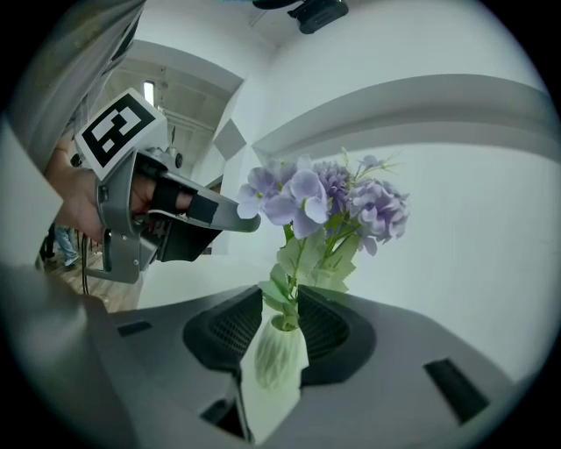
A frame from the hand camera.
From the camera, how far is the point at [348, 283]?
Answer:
approximately 45.1 centimeters
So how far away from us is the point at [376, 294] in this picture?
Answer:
approximately 37.0 centimeters
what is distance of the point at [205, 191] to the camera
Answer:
approximately 9.5 centimeters
